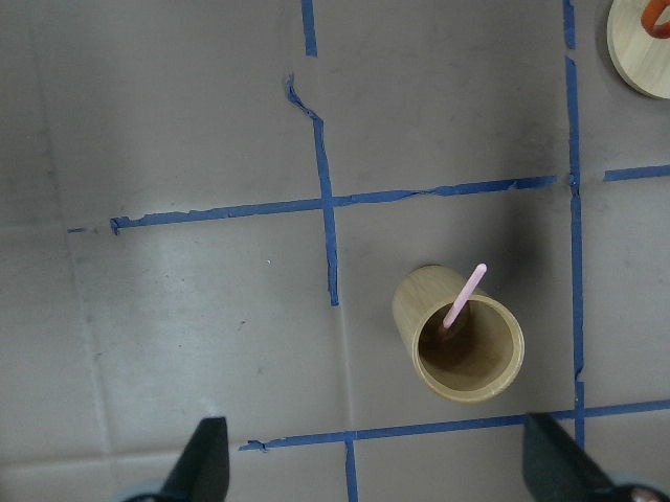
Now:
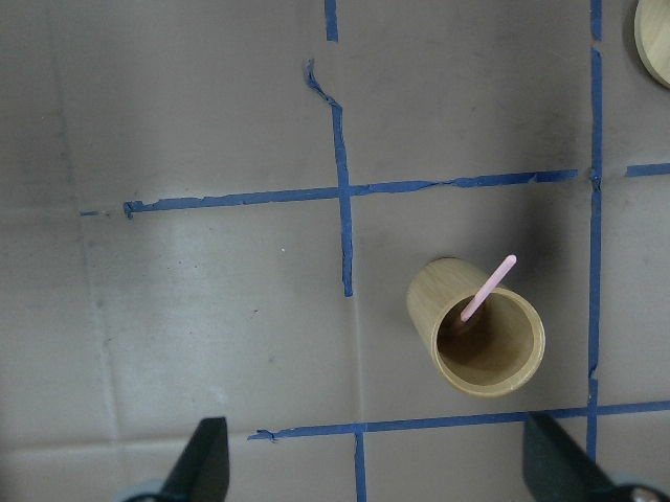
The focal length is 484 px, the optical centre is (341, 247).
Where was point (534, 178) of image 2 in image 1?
[514, 185]
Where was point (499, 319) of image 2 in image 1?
[482, 325]
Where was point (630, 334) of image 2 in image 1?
[614, 336]
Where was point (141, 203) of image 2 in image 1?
[128, 219]
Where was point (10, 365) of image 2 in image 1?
[2, 382]
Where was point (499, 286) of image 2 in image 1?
[477, 293]
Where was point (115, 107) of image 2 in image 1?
[100, 125]
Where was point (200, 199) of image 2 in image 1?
[185, 213]
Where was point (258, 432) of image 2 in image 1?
[249, 442]
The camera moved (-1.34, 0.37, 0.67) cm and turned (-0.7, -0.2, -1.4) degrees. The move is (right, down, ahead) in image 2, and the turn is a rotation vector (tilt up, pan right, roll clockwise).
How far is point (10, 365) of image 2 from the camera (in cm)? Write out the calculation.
Match in image 1: (2, 382)
Lens distortion: small
Corrected for the turn = (2, 382) rotated by (0.7, 0.2, 1.4) degrees = (2, 367)
Shift in x = 2 − 10 = -8 px, too small to triangulate
Depth by eye ≈ 47.8 cm
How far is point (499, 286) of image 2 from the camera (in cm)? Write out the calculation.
Match in image 1: (477, 293)
Lens distortion: small
Corrected for the turn = (477, 293) rotated by (0.7, 0.2, 1.4) degrees = (478, 290)
Shift in x = 478 − 499 = -21 px
Pixels from centre = 478 − 341 = 137 px
Depth = (focal length × move right − pixels from centre × move ahead) ÷ shift = (484 × (-1.34) − 137 × 0.67) ÷ (-21) = (-648.56 − 91.79) ÷ (-21) = -740.35 ÷ (-21) = 35.3 cm
